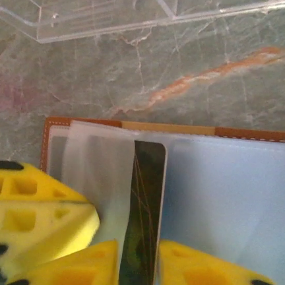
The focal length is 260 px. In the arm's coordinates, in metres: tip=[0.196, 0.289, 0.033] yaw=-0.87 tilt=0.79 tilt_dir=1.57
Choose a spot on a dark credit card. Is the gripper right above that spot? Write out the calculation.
Dark credit card: at (148, 197)
Going straight down, the gripper lands at: (139, 252)
Gap right in the image ≈ 0.006 m
Gap up in the image ≈ 0.021 m
Image right, in the arm's axes = (cos(yaw), sin(yaw)) = (cos(-0.87), sin(-0.87)) = (0.645, -0.764)
Image up, in the arm's axes = (-sin(yaw), cos(yaw)) = (0.764, 0.645)
Move = gap right · image right + gap up · image up = 0.006 · (0.645, -0.764) + 0.021 · (0.764, 0.645) = (0.020, 0.009) m
New position = tip + move = (0.196, 0.289) + (0.020, 0.009) = (0.216, 0.298) m
Length of the move = √(0.020² + 0.009²) = 0.022 m
Lined up (within 0.02 m)? 0.022 ≥ 0.02, so no
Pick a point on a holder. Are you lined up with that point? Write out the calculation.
Holder: at (122, 16)
Going straight down, the gripper lands at: (139, 252)
Gap right in the image ≈ -0.023 m
Gap up in the image ≈ 0.103 m
Image right, in the arm's axes = (cos(yaw), sin(yaw)) = (cos(-0.87), sin(-0.87)) = (0.645, -0.764)
Image up, in the arm's axes = (-sin(yaw), cos(yaw)) = (0.764, 0.645)
Move = gap right · image right + gap up · image up = -0.023 · (0.645, -0.764) + 0.103 · (0.764, 0.645) = (0.064, 0.084) m
New position = tip + move = (0.196, 0.289) + (0.064, 0.084) = (0.260, 0.373) m
Length of the move = √(0.064² + 0.084²) = 0.106 m
Lined up (within 0.02 m)? 0.106 ≥ 0.02, so no
